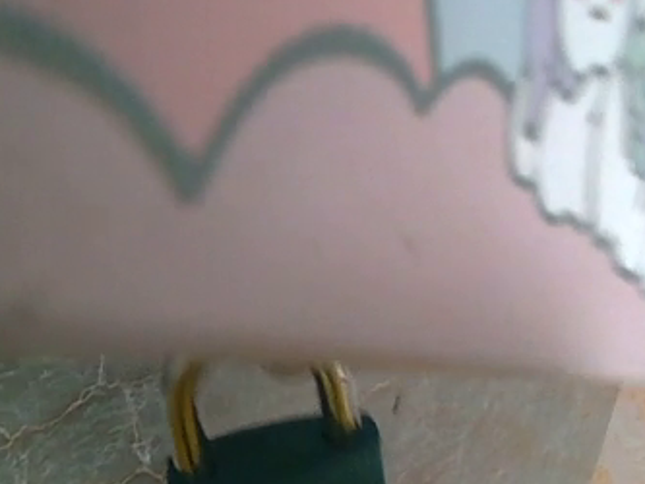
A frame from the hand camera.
Q: Report the depth value at the point at (467, 448).
A: Approximately 0.292 meters.
Q: At what distance from the camera does the point at (429, 395) appear?
A: 0.245 meters, roughly.
Q: Judging from the image, how far is the point at (419, 393) from the point at (370, 483)?
A: Best guess: 0.157 meters.
Q: Guess how far the point at (370, 483) is from the lens.
A: Roughly 0.085 meters from the viewpoint.
Q: From where this photo was taken, how far away is the point at (419, 393)?
A: 0.239 meters, roughly.
Q: Which has the lower depth value, the point at (227, 384) or the point at (49, 405)?
A: I'd say the point at (49, 405).
Q: How far is the point at (467, 448) from the point at (57, 448)?
A: Approximately 0.203 meters.
Q: What's the camera depth reading for the point at (57, 448)?
A: Depth: 0.121 meters.
